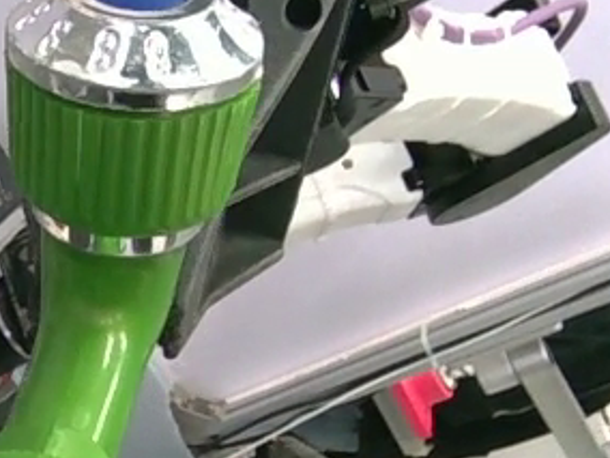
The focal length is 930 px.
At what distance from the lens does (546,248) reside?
0.85 metres

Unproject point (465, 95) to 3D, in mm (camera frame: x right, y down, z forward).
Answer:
(71, -61, 481)

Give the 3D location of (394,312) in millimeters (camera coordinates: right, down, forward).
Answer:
(76, 77, 886)

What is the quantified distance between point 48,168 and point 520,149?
456 mm

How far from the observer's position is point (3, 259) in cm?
57.6

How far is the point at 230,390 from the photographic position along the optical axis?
0.93 m

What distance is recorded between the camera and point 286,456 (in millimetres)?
132

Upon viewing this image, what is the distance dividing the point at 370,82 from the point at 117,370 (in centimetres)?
26.8

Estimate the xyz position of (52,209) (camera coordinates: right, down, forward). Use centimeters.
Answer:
(-3.8, -0.3, 14.0)

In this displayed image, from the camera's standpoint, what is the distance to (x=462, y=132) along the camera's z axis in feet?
1.71

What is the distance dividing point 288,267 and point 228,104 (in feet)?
2.44

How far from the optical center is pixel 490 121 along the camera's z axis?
1.701 ft

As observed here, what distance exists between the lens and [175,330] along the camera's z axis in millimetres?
176

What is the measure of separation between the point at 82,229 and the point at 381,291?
0.75m

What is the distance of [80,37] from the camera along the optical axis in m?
0.13

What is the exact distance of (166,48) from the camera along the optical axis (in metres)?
0.13

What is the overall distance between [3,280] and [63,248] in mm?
476
